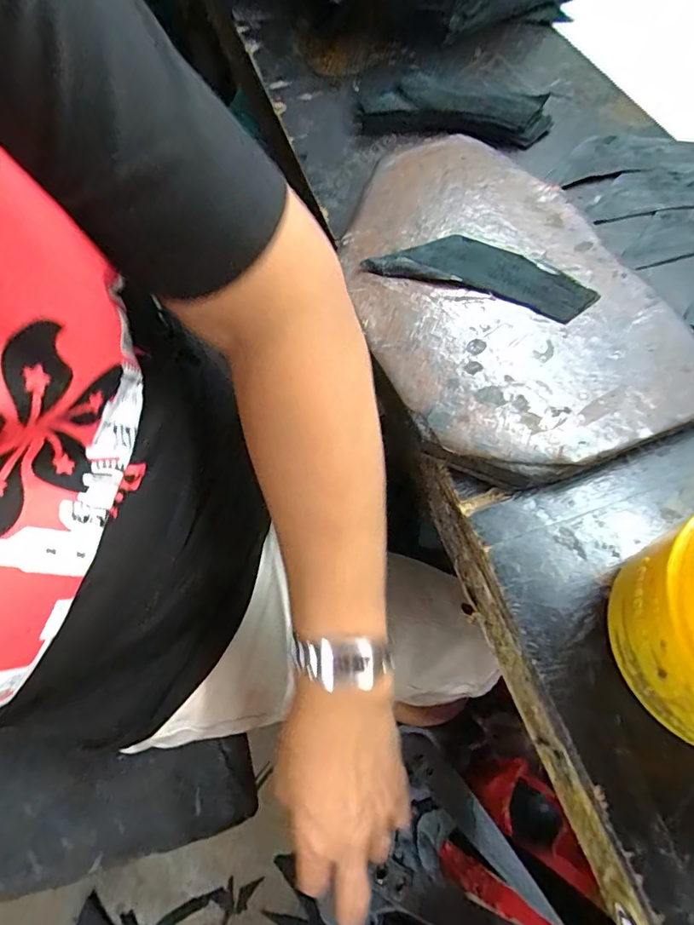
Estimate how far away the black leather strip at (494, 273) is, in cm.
32.3
